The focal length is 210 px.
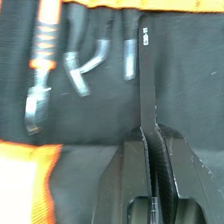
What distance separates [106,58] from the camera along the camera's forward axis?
114 mm

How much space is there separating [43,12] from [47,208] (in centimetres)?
10.0

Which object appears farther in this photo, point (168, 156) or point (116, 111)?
point (116, 111)

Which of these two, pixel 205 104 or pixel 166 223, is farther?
pixel 205 104

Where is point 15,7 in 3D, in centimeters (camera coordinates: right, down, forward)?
(-5.2, -5.7, 11.7)

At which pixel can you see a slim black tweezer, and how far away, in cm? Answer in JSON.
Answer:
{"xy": [144, 75], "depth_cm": 10.4}

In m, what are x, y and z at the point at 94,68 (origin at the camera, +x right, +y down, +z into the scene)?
(-0.009, -0.023, 0.113)

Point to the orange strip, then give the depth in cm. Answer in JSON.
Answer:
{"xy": [184, 3], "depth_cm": 11.8}

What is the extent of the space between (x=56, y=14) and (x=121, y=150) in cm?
8.6

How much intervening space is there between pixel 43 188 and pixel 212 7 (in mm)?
133

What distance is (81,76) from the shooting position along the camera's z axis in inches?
4.44

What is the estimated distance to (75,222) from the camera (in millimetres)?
96

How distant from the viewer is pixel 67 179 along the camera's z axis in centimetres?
9.9

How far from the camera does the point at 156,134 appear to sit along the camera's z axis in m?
0.084

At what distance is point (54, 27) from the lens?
0.116 meters

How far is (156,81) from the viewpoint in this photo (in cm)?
11.0

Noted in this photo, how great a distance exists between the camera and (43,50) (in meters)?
0.113

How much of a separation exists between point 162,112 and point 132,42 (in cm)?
4.1
